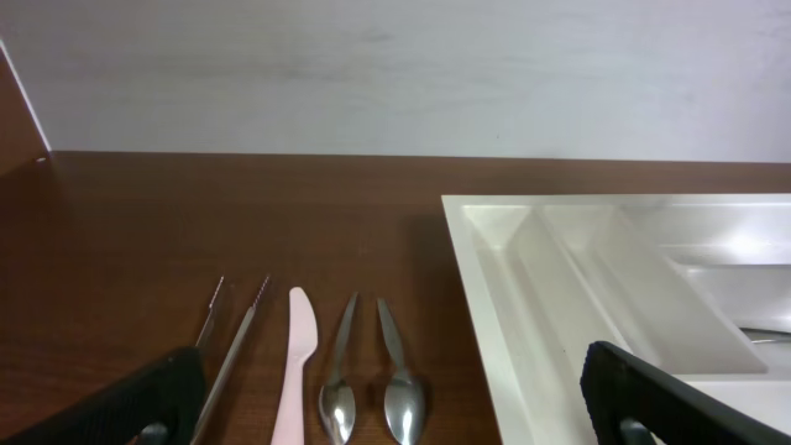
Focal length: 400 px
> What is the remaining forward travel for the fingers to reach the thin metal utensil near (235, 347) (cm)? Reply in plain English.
Approx. 16.1 cm.
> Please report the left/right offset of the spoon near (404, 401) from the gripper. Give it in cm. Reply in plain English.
0.6 cm right or so.
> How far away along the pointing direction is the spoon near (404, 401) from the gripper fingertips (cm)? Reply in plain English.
Approximately 10.8 cm.
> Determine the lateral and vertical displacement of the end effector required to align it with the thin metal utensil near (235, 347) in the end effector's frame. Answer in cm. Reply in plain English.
It's 12.3 cm left and 14.7 cm down in the gripper's frame.
